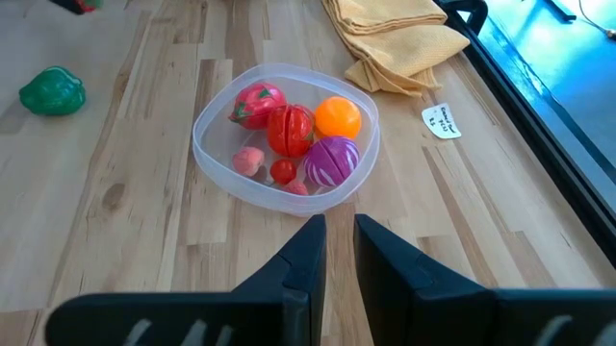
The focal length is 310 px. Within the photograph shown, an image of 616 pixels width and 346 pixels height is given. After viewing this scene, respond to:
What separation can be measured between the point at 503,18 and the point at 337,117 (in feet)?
11.27

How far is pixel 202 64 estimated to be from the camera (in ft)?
1.44

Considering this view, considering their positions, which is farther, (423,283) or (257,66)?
(257,66)

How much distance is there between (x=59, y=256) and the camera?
0.27m

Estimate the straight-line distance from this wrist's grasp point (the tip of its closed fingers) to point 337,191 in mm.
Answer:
178

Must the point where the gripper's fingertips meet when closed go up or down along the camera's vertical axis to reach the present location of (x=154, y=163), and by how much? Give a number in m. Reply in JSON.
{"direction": "up", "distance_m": 0.031}

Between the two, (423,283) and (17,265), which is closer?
(423,283)

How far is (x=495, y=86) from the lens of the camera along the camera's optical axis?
0.45m

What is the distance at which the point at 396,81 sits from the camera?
415mm

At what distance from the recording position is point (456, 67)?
0.48 m

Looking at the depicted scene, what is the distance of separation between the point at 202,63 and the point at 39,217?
10.57 inches

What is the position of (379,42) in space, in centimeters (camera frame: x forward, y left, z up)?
(48.2, -10.2, 20.6)

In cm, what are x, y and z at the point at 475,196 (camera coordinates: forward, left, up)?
(33.9, -17.7, -2.3)

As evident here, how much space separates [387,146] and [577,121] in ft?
7.90

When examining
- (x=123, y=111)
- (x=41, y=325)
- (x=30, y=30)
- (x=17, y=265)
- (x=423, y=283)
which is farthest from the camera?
(x=30, y=30)

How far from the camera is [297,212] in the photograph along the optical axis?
11.89 inches

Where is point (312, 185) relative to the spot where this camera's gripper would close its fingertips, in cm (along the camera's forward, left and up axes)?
(21.4, 1.2, 0.8)

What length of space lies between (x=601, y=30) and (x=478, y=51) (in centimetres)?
358.6

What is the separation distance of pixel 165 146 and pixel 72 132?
0.11m

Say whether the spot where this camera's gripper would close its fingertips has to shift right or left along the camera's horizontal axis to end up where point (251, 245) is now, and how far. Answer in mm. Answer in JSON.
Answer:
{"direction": "left", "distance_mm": 67}

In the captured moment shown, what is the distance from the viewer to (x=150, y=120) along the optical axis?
36.7 centimetres

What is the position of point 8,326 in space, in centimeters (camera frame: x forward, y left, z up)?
(23.2, 22.9, -11.3)

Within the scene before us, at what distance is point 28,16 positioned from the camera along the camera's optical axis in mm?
477

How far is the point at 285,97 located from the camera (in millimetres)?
344

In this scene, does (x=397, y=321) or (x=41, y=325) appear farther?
(x=41, y=325)

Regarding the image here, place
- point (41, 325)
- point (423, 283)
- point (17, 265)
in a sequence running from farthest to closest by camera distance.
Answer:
1. point (17, 265)
2. point (41, 325)
3. point (423, 283)

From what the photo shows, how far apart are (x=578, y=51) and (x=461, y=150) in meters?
3.24
